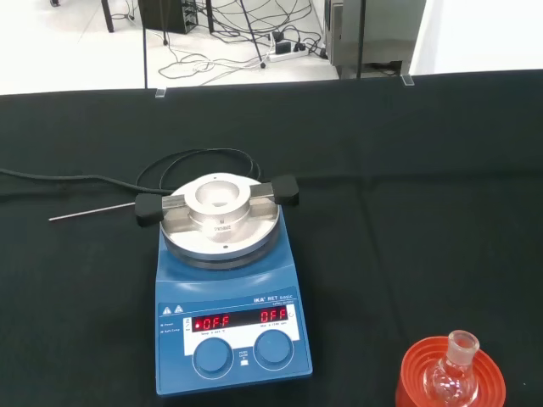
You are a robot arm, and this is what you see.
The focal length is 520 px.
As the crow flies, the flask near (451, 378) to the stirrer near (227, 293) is 24.0 centimeters.
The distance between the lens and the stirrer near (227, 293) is 56.9 centimeters.
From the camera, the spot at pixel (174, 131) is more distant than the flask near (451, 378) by 44.5 centimeters.
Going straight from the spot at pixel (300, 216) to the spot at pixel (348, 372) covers 25.3 centimeters.
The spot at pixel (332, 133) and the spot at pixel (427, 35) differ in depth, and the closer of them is the spot at pixel (332, 133).
